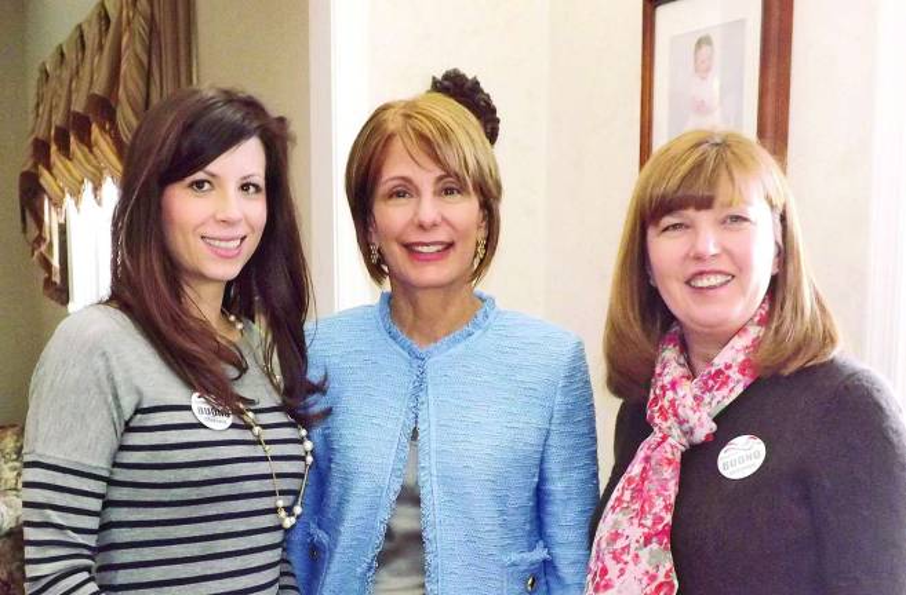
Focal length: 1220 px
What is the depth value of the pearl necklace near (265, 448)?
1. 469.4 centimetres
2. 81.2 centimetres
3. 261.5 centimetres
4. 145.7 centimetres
4. 145.7 centimetres
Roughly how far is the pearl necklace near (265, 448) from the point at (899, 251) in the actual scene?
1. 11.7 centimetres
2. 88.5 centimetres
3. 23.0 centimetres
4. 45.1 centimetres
2. 88.5 centimetres
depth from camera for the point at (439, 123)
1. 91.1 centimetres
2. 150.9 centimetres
2. 150.9 centimetres
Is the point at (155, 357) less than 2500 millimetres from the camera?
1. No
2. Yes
2. Yes
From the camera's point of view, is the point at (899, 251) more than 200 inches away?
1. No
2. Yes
1. No
